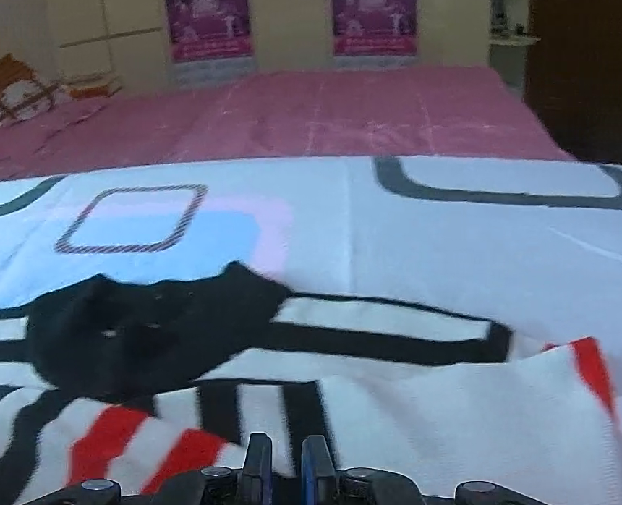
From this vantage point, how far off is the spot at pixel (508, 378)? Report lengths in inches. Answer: About 9.2 inches
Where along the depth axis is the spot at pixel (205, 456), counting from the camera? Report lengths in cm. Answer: About 19.5 centimetres
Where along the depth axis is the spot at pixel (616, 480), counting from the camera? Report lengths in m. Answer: About 0.178 metres
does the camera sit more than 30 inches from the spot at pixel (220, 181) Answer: No
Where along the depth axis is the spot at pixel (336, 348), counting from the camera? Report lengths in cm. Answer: About 26.3 centimetres
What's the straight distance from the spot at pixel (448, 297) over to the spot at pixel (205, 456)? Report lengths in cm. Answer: About 16.9 centimetres
